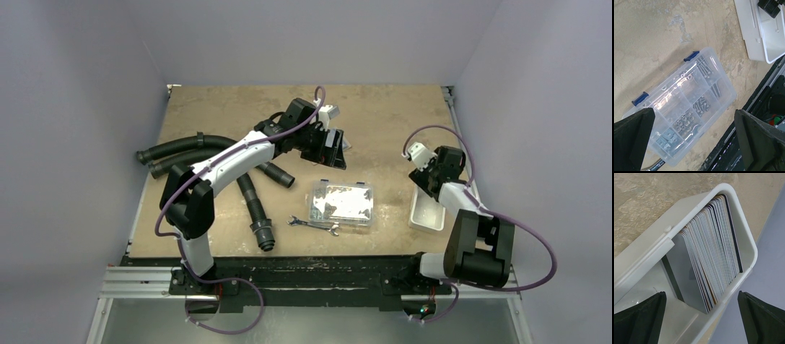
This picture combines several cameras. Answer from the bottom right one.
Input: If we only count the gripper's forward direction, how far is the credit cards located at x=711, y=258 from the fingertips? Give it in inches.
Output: About 0.7 in
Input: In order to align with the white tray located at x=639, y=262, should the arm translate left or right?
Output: Left
